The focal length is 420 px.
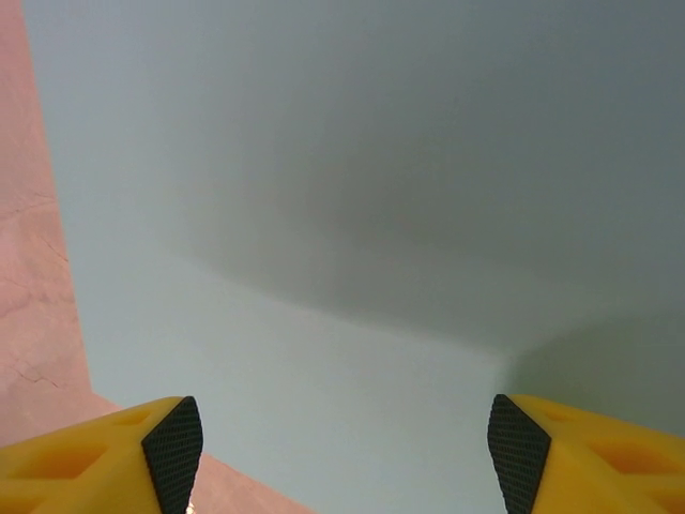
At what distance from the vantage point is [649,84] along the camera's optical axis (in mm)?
67

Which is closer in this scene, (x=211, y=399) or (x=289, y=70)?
(x=289, y=70)

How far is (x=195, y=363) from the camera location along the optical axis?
144 mm

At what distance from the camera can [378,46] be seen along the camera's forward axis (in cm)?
8.3

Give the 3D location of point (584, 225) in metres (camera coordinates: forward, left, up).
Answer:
(0.078, -0.046, 0.006)

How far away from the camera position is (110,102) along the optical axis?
0.12m

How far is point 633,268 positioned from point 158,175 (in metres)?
0.12

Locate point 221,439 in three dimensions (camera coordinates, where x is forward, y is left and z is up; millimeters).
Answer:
(152, 42, -66)

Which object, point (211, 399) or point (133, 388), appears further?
point (133, 388)

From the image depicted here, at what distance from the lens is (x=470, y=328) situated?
0.311 feet

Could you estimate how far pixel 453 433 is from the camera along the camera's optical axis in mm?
106

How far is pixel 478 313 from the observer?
93 mm

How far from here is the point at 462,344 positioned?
3.82 inches

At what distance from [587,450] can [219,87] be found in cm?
10.6

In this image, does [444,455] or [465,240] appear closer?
[465,240]

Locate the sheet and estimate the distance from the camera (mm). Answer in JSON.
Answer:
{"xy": [353, 269], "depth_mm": 103}

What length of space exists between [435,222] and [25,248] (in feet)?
0.55

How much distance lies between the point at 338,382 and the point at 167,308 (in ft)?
0.21
